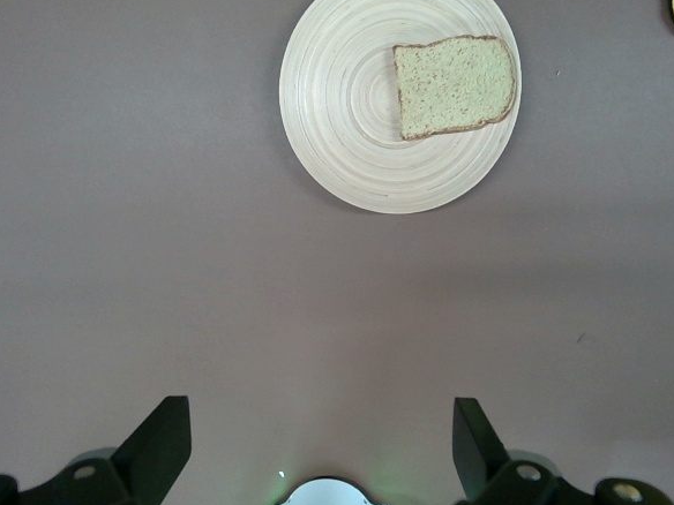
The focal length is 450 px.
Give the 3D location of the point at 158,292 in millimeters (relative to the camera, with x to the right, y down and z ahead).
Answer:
(-270, 60, 683)

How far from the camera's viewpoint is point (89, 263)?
0.68 meters

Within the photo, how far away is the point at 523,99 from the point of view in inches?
23.27

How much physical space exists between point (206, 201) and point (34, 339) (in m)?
0.37

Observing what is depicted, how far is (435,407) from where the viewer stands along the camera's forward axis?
2.289ft

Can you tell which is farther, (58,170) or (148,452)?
(58,170)

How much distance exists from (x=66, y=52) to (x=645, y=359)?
3.083 feet

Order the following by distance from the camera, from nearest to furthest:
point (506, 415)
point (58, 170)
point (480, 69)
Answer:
point (480, 69)
point (58, 170)
point (506, 415)

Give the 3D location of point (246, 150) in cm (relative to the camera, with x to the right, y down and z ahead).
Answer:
(-12.6, -14.3, 62.9)

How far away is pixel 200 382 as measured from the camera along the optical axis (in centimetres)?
71.4

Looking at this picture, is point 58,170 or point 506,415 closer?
point 58,170

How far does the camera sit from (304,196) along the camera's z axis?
0.64m

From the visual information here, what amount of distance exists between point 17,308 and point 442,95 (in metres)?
0.71

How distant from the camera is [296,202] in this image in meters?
0.64

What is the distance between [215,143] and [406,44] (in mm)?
289

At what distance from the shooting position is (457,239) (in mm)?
638

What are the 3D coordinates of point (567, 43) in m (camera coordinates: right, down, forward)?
(0.299, -0.272, 0.569)

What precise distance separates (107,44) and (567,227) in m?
0.68

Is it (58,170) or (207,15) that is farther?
(58,170)

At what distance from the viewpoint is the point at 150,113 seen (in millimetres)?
623

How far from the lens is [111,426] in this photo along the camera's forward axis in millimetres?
744

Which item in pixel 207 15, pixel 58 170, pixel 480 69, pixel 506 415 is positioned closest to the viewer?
pixel 480 69

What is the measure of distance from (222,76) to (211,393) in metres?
0.48
